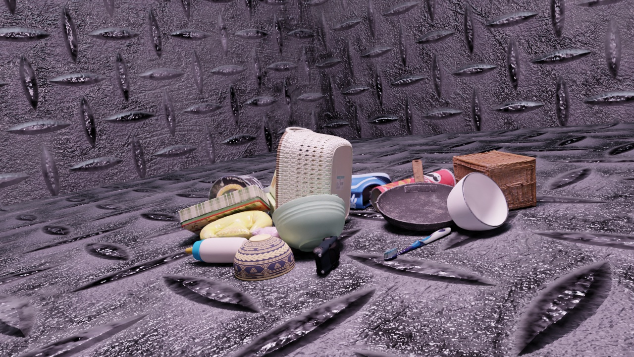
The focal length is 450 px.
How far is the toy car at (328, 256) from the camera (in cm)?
81.2
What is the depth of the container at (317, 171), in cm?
106.4
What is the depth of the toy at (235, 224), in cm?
105.4
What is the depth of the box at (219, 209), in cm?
111.8
